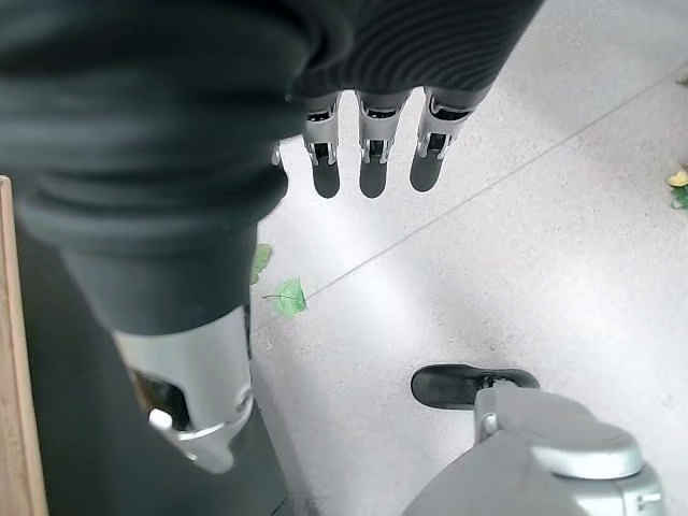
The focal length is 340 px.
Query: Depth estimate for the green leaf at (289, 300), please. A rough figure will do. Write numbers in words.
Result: sixty-seven centimetres
